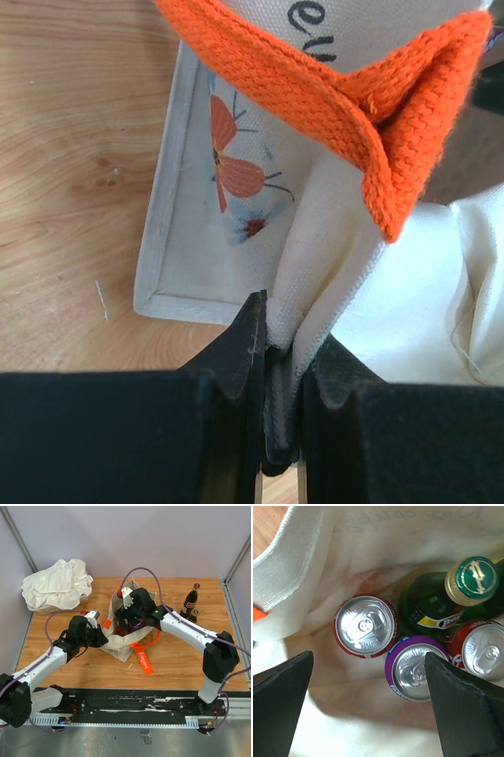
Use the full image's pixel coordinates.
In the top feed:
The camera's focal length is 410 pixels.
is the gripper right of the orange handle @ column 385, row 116 No.
